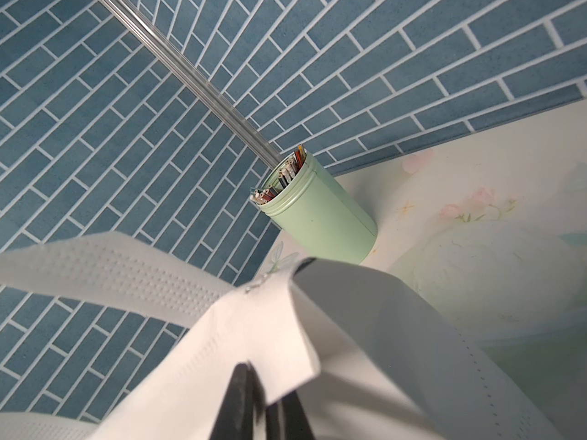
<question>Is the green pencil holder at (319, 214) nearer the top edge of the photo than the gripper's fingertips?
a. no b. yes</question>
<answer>b</answer>
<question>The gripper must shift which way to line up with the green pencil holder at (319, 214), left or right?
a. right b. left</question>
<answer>a</answer>
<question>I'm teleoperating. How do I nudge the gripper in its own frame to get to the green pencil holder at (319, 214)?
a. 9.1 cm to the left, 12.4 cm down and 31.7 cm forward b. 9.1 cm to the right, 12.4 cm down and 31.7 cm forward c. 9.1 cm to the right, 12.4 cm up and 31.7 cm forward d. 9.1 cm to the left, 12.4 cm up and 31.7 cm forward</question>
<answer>b</answer>
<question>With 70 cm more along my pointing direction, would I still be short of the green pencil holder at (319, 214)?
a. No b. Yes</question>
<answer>a</answer>
